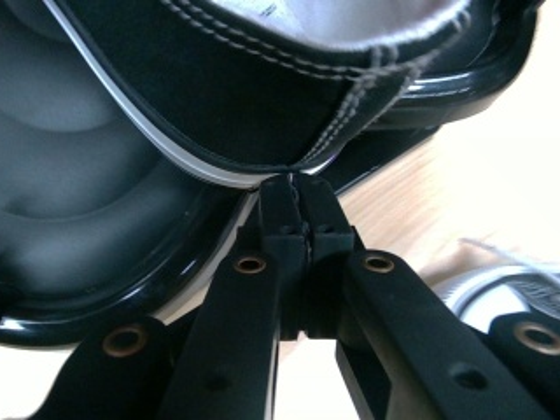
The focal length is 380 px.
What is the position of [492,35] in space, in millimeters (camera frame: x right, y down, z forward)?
(97, -80, 178)

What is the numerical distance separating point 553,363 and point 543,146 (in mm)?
282

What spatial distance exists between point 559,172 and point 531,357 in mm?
278

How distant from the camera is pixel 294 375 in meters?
0.216

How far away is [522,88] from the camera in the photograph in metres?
0.300

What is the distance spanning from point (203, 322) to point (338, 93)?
0.063 meters

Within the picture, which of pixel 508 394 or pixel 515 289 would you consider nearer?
pixel 508 394

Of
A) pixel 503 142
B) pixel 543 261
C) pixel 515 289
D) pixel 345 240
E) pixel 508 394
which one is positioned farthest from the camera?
pixel 503 142

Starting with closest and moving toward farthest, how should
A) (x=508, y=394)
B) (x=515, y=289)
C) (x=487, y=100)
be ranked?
(x=508, y=394) < (x=487, y=100) < (x=515, y=289)

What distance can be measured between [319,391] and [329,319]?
0.483 ft

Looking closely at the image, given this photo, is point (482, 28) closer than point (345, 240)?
No

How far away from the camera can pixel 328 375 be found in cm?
21.9

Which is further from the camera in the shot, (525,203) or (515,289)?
(525,203)

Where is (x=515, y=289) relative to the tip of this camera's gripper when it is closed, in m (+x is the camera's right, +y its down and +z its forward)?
(0.117, 0.039, 0.090)

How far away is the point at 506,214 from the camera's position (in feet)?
0.865

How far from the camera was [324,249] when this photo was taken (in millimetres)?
85

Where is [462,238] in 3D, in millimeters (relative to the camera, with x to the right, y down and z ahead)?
(120, 19, 254)

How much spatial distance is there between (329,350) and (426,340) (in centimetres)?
17.7

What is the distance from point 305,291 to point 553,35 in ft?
1.175

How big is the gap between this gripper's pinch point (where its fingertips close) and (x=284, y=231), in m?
0.026

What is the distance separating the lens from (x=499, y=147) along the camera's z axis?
28.0 cm

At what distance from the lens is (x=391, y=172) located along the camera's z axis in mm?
264

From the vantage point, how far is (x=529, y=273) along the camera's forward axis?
20.5cm

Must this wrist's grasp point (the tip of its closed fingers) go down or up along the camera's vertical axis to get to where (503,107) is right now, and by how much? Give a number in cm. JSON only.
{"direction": "up", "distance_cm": 7.9}

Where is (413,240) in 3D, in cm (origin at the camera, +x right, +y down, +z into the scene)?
(8.6, 2.0, 25.0)

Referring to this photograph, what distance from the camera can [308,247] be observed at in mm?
86

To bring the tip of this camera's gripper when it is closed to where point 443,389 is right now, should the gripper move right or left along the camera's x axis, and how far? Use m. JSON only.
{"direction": "right", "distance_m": 0.016}
